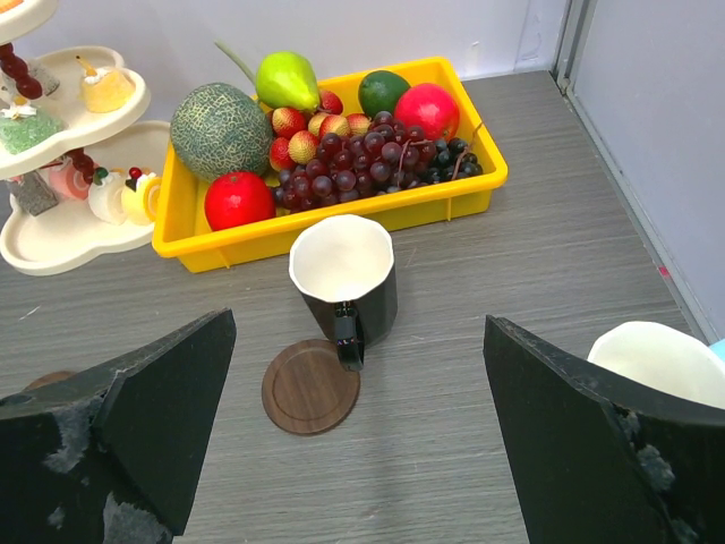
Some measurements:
> How far to the side of the end effector does the black mug at (341, 257) lie, in metres? Positive means left.
0.017
> How far to the side of the end effector does the yellow tray at (177, 232) lie, in metres? Positive means left.
0.205
> Along the gripper's pointing direction, how far is the fingertip plane from the yellow tray at (177, 232), in metres?
0.263
